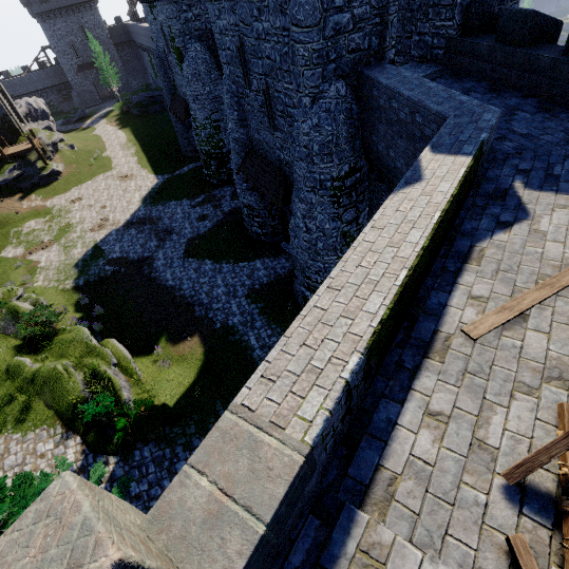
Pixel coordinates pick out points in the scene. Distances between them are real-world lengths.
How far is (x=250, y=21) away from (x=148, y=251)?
16.6 metres

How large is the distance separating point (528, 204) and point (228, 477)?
7.40 m

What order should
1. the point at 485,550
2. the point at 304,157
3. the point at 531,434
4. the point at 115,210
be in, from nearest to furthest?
1. the point at 485,550
2. the point at 531,434
3. the point at 304,157
4. the point at 115,210

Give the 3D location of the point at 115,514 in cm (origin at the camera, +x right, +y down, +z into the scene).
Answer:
(-134, 183, 259)

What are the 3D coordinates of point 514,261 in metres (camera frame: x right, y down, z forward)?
(3.87, -0.38, 5.76)

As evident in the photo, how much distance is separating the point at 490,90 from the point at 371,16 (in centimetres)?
468

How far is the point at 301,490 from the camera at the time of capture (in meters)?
3.17

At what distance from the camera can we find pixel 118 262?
24.6 metres

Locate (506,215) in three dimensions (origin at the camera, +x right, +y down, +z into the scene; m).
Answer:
(4.31, -1.32, 6.69)

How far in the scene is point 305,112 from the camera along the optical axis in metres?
12.7

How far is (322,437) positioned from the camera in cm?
329

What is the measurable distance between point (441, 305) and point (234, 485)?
4.04 meters

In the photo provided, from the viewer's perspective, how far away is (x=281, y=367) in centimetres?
376

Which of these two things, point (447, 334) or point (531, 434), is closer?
point (531, 434)

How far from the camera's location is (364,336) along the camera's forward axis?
3.89m

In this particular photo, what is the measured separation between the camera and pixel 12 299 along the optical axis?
20.2 meters

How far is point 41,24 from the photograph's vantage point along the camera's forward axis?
189 ft

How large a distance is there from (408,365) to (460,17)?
1452cm

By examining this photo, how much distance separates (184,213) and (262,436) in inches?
1097

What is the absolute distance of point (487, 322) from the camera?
4912 mm

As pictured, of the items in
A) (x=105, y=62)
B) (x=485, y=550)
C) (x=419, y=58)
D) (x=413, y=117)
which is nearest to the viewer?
(x=485, y=550)

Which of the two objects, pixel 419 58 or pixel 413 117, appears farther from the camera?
pixel 419 58

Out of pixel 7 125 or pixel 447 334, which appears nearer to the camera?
pixel 447 334
